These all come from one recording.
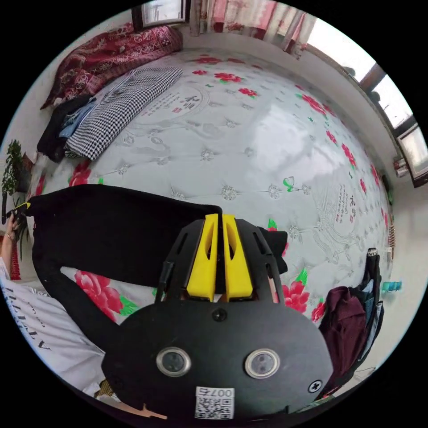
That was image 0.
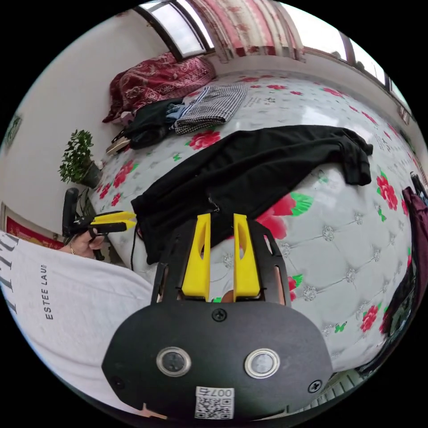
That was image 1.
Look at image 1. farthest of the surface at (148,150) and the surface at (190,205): the surface at (148,150)
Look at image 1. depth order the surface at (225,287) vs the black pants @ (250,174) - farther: the black pants @ (250,174)
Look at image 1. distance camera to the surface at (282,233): 24.3 cm
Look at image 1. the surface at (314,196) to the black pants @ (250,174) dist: 17.3 cm
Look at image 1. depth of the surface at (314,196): 24.3 cm
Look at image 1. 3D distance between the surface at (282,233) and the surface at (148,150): 75.2 cm
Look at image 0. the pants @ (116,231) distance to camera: 23.6 cm
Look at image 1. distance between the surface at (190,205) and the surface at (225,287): 22.5 cm
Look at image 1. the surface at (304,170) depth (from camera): 26.1 cm
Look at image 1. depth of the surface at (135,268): 33.4 cm
